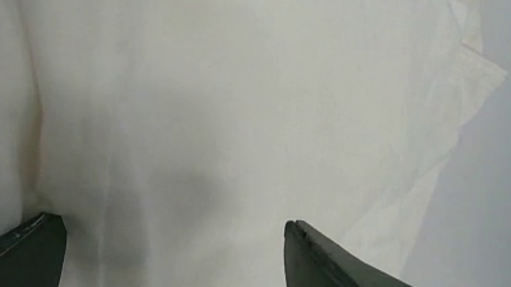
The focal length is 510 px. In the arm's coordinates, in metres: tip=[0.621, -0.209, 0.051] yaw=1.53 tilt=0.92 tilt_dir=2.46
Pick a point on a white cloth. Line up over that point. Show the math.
White cloth: at (170, 50)
Spot straight below the gripper: (129, 211)
Error right in the image ≈ 0.017 m
Error up in the image ≈ 0.052 m
Image right, in the arm's axes = (cos(yaw), sin(yaw)) = (cos(1.53), sin(1.53)) = (0.041, 0.999)
Image up, in the arm's axes = (-sin(yaw), cos(yaw)) = (-0.999, 0.041)
Move = error right × image right + error up × image up = 0.017 × (0.041, 0.999) + 0.052 × (-0.999, 0.041) = (-0.051, 0.019) m
Target = tip + move = (0.621, -0.209) + (-0.051, 0.019) = (0.570, -0.190) m
Distance to move = √((-0.051)² + 0.019²) = 0.054 m
Already lined up (within 0.02 m)? 0.054 ≥ 0.02, so no
